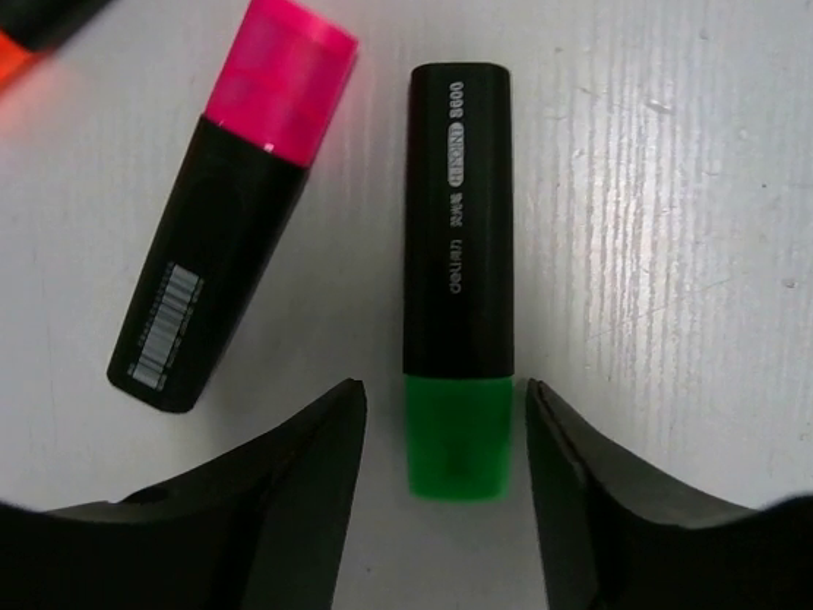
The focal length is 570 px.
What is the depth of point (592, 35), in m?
0.14
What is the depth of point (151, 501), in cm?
7.2
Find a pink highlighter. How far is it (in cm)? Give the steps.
Location: (234, 199)
Edges: (145, 402), (311, 12)
Size in pixels = sqrt((311 - 145)**2 + (402 - 12)**2) = 424 px
Physical size ~ 10.3 cm
Depth = focal length * physical size / size in pixels = 570 * 10.3 / 424 = 13.8 cm
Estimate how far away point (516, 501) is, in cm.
15.7
